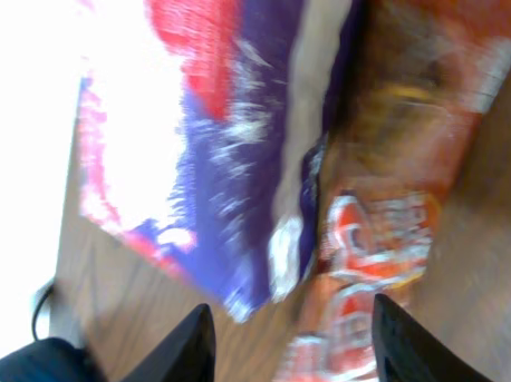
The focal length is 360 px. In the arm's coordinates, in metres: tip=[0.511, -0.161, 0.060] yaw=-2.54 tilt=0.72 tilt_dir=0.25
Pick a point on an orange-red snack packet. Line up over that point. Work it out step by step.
Orange-red snack packet: pixel (397, 224)
Spot straight below the gripper: (364, 277)
Gap right in the image ≈ 0.011 m
Gap up in the image ≈ 0.021 m
Image right, in the arm's axes = (cos(yaw), sin(yaw)) = (cos(-2.54), sin(-2.54)) = (-0.824, -0.566)
Image up, in the arm's axes = (-sin(yaw), cos(yaw)) = (0.566, -0.824)
Move = gap right × image right + gap up × image up = 0.011 × (-0.824, -0.566) + 0.021 × (0.566, -0.824) = (0.003, -0.024) m
Goal = tip + move = (0.511, -0.161) + (0.003, -0.024) = (0.514, -0.185) m
Distance to move = √(0.003² + (-0.024)²) = 0.024 m
Lined up before the move (within 0.02 m)? 0.024 ≥ 0.02, so no
